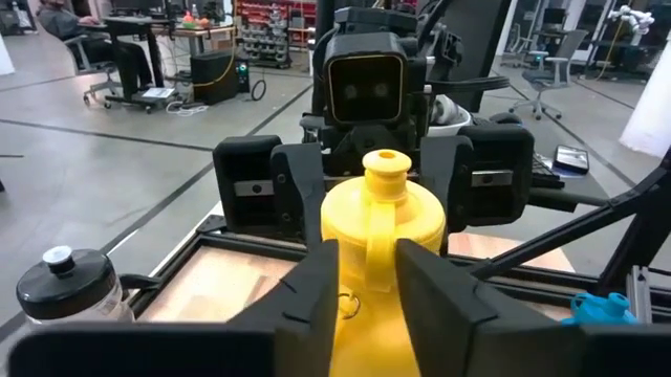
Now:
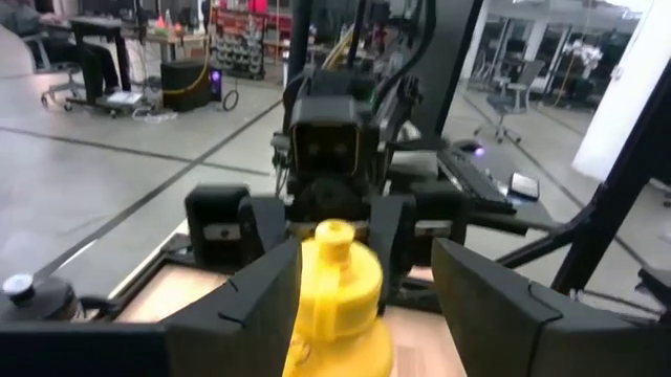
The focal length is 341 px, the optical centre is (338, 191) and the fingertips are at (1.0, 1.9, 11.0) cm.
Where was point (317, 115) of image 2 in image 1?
[354, 50]
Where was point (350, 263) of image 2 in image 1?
[406, 199]
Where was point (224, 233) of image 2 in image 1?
[257, 188]
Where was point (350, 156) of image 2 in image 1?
[393, 97]
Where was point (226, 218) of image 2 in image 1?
[258, 177]
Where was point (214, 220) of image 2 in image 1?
[245, 178]
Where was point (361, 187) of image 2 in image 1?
[406, 133]
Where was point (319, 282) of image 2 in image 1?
[370, 219]
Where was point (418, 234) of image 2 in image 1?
[476, 184]
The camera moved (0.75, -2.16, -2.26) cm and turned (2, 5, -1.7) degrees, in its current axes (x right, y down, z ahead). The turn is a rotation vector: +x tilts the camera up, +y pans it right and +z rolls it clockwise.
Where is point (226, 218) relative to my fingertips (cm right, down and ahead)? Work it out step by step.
Same point in image 1: (258, 177)
Lens distortion: small
With the camera's turn undone = (258, 177) rotated by (-2, -5, 1.7) degrees = (226, 186)
Parallax in y = 186 - 218 = -32 px
Pixels from centre = 186 - 191 = -5 px
Depth = (focal length · move down - pixels from centre · move ahead) / parallax = (341 · (-2.16) - (-5) · (-2.26)) / (-32) = (-736.56 - 11.3) / (-32) = -747.86 / (-32) = 23.4 cm
Right of the camera = (x - centre x) · depth / focal length = (226 - 338) · 23.4 / 341 = -7.7 cm
Down from the camera = (y - centre y) · depth / focal length = (218 - 191) · 23.4 / 341 = 1.9 cm
Offset = (right, down, depth) - fingertips = (-7.7, 1.9, 23.4) - (1.0, 1.9, 11.0) = (-8.7, 0.0, 12.4) cm
Between the fingers? no
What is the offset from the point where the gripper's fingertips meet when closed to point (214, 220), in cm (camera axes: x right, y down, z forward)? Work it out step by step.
Same point in image 1: (245, 178)
Lens distortion: small
With the camera's turn undone = (245, 178) rotated by (-2, -5, 1.7) degrees = (213, 186)
Parallax in y = 186 - 220 = -34 px
Pixels from centre = 186 - 191 = -5 px
Depth = (focal length · move down - pixels from centre · move ahead) / parallax = (341 · (-2.16) - (-5) · (-2.26)) / (-34) = (-736.56 - 11.3) / (-34) = -747.86 / (-34) = 22.0 cm
Right of the camera = (x - centre x) · depth / focal length = (214 - 338) · 22.0 / 341 = -8.0 cm
Down from the camera = (y - centre y) · depth / focal length = (220 - 191) · 22.0 / 341 = 1.9 cm
Offset = (right, down, depth) - fingertips = (-8.0, 1.9, 22.0) - (1.0, 1.9, 11.0) = (-9.0, 0.0, 11.0) cm
Between the fingers? no
